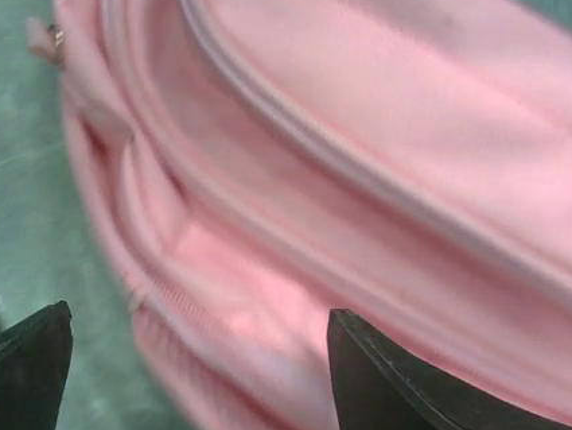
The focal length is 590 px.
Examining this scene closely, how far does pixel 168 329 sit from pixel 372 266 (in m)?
0.06

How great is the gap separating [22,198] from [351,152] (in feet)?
0.43

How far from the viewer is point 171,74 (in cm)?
16.4

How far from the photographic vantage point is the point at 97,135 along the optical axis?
0.18 m

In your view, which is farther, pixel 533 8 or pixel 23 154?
pixel 23 154

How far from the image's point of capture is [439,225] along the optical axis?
0.501ft

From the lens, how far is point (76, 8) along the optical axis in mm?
172

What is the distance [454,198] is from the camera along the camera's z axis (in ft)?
0.49

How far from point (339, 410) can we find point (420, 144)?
68 mm

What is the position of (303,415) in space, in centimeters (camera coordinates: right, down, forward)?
(0.5, 5.5, 16.0)

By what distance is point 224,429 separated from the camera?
16.8 centimetres

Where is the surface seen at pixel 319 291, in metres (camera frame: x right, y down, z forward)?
(0.009, 0.022, 0.171)

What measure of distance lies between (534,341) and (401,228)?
0.05 meters

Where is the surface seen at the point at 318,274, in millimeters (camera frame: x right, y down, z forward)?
(9, 17, 169)

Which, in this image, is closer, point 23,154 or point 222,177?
point 222,177

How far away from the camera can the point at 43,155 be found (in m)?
0.22

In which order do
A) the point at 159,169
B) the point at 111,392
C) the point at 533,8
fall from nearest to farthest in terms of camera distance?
1. the point at 533,8
2. the point at 159,169
3. the point at 111,392

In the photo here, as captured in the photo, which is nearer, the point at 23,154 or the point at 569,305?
the point at 569,305

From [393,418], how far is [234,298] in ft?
0.25

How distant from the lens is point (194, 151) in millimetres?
168

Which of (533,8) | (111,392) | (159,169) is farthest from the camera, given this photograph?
(111,392)

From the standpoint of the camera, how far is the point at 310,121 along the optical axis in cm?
15.1
